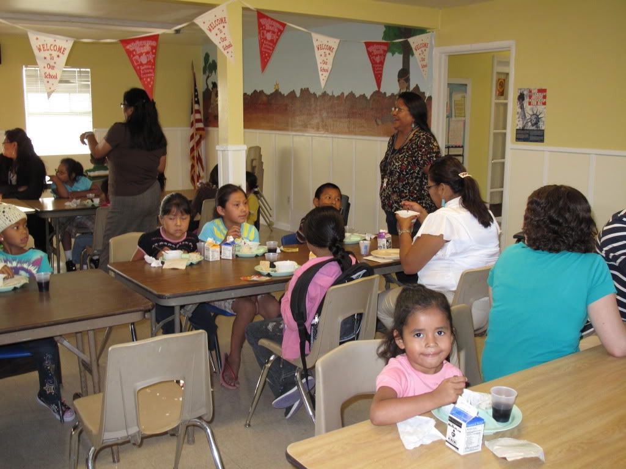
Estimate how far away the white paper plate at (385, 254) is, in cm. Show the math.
Edge pixels: (371, 253), (399, 253)
Real span ≈ 17.2 cm
Span in pixels = 399 − 371 = 28 px
Focal length ≈ 640 px
Depth = focal length × real span / span in pixels = 640 × 17.2 / 28 = 393.1 cm
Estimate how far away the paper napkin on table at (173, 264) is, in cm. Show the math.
Edge pixels: (163, 264), (187, 264)
Real span ≈ 13.1 cm
Span in pixels = 187 − 163 = 24 px
Depth = focal length × real span / span in pixels = 640 × 13.1 / 24 = 349.3 cm
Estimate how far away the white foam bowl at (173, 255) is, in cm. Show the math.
Edge pixels: (162, 256), (182, 253)
Real span ≈ 11.3 cm
Span in pixels = √((182 − 162)² + (256 − 253)²) = 20 px
Depth = focal length × real span / span in pixels = 640 × 11.3 / 20 = 361.6 cm
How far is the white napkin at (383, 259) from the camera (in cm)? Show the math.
Edge pixels: (362, 258), (395, 261)
Real span ≈ 19.2 cm
Span in pixels = √((395 − 362)² + (261 − 258)²) = 33 px
Depth = focal length × real span / span in pixels = 640 × 19.2 / 33 = 372.4 cm
